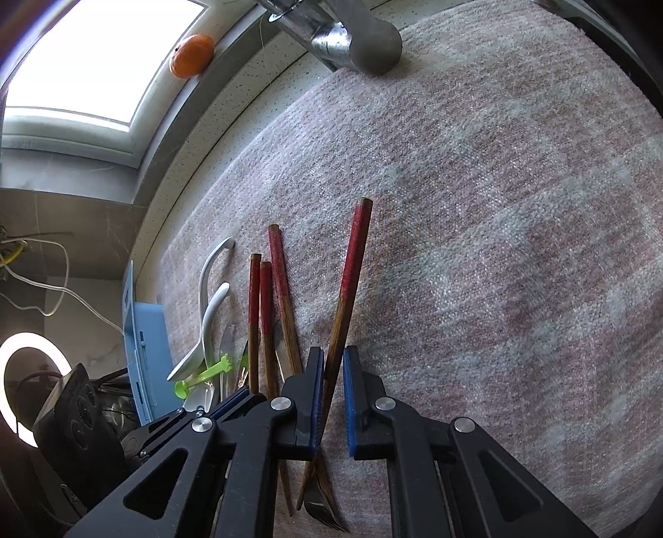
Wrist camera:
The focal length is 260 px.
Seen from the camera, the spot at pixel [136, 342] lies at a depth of 26.4cm.
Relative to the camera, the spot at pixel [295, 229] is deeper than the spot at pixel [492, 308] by 6.5cm.
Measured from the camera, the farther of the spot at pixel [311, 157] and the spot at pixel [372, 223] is the spot at pixel [311, 157].
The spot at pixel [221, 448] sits 6.3cm from the camera.
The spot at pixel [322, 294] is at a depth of 13.9cm.
